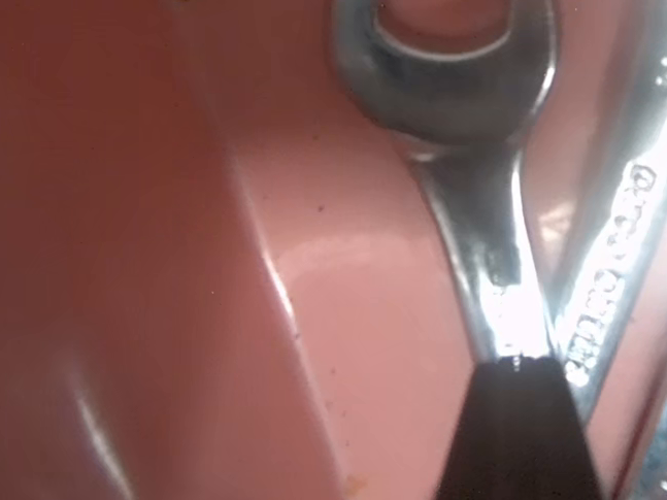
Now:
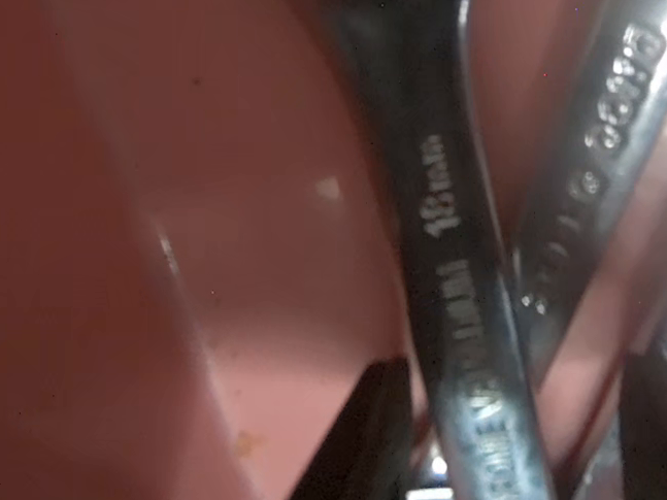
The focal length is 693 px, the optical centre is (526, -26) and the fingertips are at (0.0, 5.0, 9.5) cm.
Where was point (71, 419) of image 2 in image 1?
[220, 464]
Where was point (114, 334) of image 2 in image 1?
[263, 395]
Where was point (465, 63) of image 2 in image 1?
[518, 197]
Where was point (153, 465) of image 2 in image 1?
out of view
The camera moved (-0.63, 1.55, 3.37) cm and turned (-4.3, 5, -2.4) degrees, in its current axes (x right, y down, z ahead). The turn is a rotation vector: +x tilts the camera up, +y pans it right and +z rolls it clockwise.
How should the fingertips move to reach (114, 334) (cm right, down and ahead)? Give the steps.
In image 1: (263, 395)
Lens distortion: small
Without the rotation = (263, 395) rotated by (4.3, -5, 2.4) degrees = (187, 329)
Disparity in x = 187 - 114 = 73 px
Pixels from centre = 187 - 526 = -339 px
Depth = (focal length · move right - pixels from centre · move ahead) / disparity = (693 · (-0.63) - (-339) · 3.37) / 73 = (-436.59 - (-1142.43)) / 73 = 705.84 / 73 = 9.7 cm
Right of the camera ≈ -5.7 cm
Down from the camera ≈ 4.7 cm
From the fingertips = (right, down, depth) - fingertips = (-5.7, 4.7, 9.7) - (0.0, 5.0, 9.5) = (-5.7, -0.3, 0.2) cm
Between the fingers? no
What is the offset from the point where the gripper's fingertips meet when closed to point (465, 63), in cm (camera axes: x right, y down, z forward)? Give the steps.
In image 1: (518, 197)
Lens distortion: small, but non-square pixels can throw off triangulation
Depth ≈ 8.0 cm
Right of the camera = (x - centre x) · depth / focal length = (465 - 526) · 8.0 / 693 = -0.7 cm
Down from the camera = (y - centre y) · depth / focal length = (63 - (-26)) · 8.0 / 693 = 1.0 cm
From the fingertips = (right, down, depth) - fingertips = (-0.7, 1.0, 8.0) - (0.0, 5.0, 9.5) = (-0.7, -4.0, -1.5) cm
Between the fingers? no
